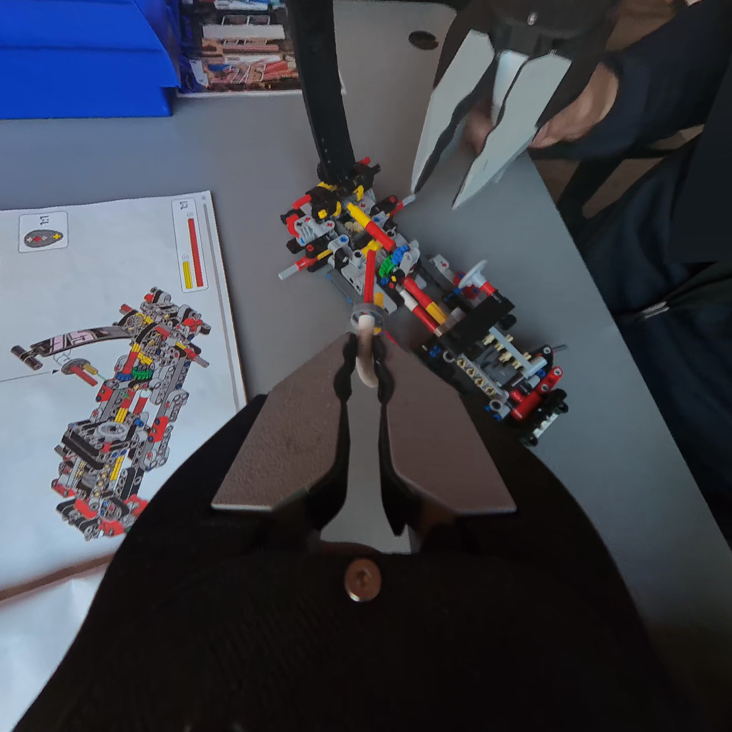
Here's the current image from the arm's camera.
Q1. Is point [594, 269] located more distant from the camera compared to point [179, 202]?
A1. yes

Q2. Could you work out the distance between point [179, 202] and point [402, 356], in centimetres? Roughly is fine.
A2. 24

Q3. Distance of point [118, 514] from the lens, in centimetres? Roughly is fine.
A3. 17

